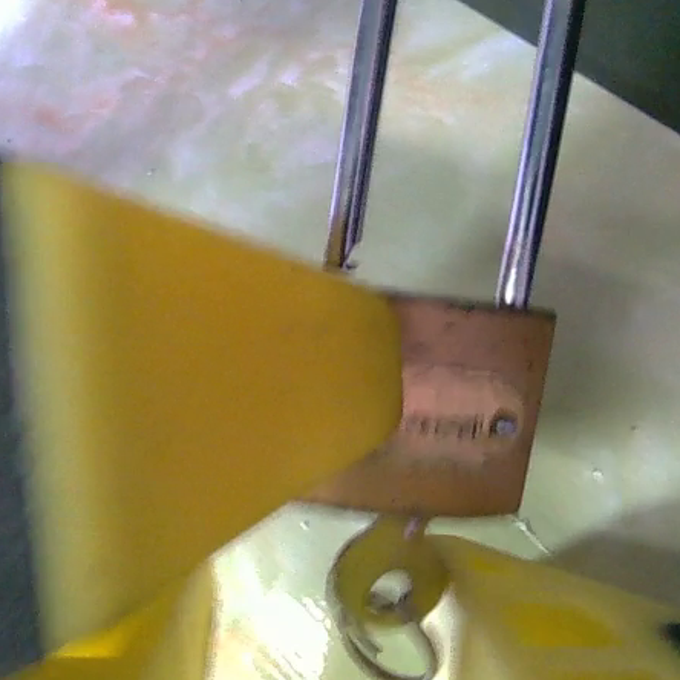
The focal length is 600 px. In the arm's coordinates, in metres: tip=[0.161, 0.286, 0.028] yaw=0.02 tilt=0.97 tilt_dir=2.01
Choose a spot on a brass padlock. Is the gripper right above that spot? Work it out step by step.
Brass padlock: at (464, 403)
Going straight down, the gripper lands at: (318, 568)
Gap right in the image ~ 0.032 m
Gap up in the image ~ 0.016 m
Image right, in the arm's axes = (cos(yaw), sin(yaw)) = (cos(0.02), sin(0.02)) = (1.000, 0.020)
Image up, in the arm's axes = (-sin(yaw), cos(yaw)) = (-0.020, 1.000)
Move = gap right * image right + gap up * image up = 0.032 * (1.000, 0.020) + 0.016 * (-0.020, 1.000) = (0.032, 0.017) m
New position = tip + move = (0.161, 0.286) + (0.032, 0.017) = (0.193, 0.303) m
Length of the move = sqrt(0.032**2 + 0.017**2) = 0.036 m
Lined up (within 0.02 m)? 0.036 >= 0.02, so no
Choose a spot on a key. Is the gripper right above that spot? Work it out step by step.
Key: at (389, 591)
Going straight down, the gripper lands at: (318, 568)
Gap right in the image ~ 0.013 m
Gap up in the image ~ -0.003 m
Image right, in the arm's axes = (cos(yaw), sin(yaw)) = (cos(0.02), sin(0.02)) = (1.000, 0.020)
Image up, in the arm's axes = (-sin(yaw), cos(yaw)) = (-0.020, 1.000)
Move = gap right * image right + gap up * image up = 0.013 * (1.000, 0.020) + (-0.003) * (-0.020, 1.000) = (0.013, -0.003) m
New position = tip + move = (0.161, 0.286) + (0.013, -0.003) = (0.174, 0.283) m
Length of the move = sqrt(0.013**2 + (-0.003)**2) = 0.013 m
Lined up (within 0.02 m)? 0.013 < 0.02, so yes
